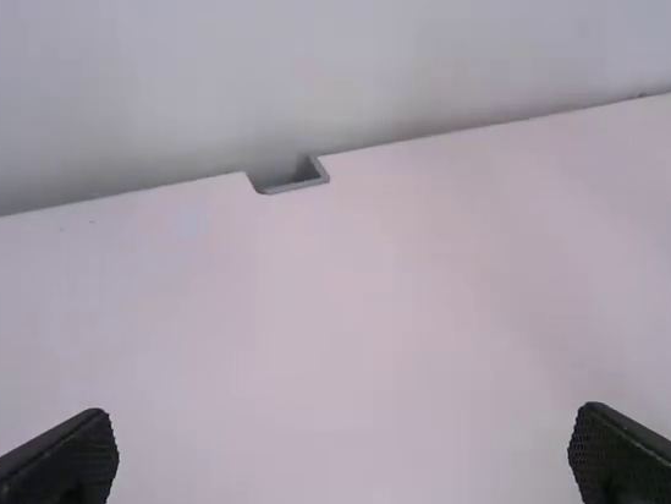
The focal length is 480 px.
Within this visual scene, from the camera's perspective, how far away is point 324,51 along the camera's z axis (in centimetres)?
36.6

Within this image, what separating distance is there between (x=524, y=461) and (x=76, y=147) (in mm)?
360

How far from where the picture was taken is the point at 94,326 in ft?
0.931

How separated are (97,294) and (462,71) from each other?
37.0cm

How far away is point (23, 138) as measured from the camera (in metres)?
0.309

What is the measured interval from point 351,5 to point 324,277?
197 millimetres

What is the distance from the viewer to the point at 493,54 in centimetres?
45.6

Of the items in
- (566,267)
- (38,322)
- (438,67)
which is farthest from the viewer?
(438,67)

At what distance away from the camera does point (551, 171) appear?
0.486 metres

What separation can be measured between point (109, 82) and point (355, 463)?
0.278 meters

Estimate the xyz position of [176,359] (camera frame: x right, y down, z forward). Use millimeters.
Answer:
(-94, 63, 282)

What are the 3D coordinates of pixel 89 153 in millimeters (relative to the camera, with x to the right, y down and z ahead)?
(-173, -69, 339)

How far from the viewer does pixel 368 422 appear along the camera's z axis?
0.926ft

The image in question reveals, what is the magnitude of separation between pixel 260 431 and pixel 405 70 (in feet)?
1.048

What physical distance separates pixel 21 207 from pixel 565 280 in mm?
424

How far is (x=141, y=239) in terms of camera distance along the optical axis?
0.329 m

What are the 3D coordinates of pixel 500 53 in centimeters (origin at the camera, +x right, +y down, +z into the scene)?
(16.0, -19.3, 46.0)

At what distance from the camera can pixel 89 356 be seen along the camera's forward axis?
27.2 cm

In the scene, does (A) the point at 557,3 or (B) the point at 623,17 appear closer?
(A) the point at 557,3

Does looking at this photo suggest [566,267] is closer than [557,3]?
Yes

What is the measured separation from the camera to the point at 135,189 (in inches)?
14.99

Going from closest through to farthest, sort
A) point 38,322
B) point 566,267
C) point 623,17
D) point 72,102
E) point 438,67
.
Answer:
point 38,322 → point 72,102 → point 566,267 → point 438,67 → point 623,17

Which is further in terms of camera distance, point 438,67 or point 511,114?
point 511,114
